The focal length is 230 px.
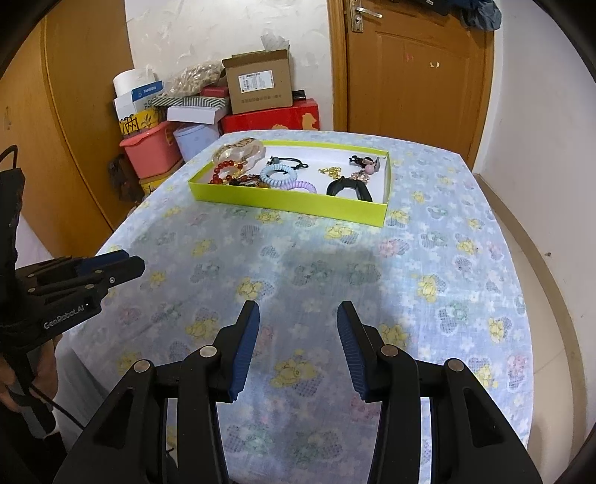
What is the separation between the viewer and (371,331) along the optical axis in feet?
0.289

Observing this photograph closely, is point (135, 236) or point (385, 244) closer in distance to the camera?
point (385, 244)

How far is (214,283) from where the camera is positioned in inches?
8.58

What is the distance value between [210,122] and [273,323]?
811mm

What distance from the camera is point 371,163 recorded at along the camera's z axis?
0.331 meters

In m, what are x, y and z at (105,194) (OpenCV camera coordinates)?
(-0.771, -0.199, 0.664)

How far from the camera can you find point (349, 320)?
9.6cm

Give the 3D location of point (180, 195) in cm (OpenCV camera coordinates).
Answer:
(-20.0, -8.1, 35.0)

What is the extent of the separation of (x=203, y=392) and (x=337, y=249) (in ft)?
0.658

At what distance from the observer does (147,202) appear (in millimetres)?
352

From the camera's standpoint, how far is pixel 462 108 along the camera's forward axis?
33.22 inches

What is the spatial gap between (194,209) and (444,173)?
0.424 meters

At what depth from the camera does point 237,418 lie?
5.03 inches

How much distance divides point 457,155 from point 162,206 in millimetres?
607

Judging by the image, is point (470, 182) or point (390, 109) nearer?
point (470, 182)

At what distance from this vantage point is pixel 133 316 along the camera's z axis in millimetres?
192

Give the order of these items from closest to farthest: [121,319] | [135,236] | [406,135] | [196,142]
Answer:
[121,319], [135,236], [196,142], [406,135]
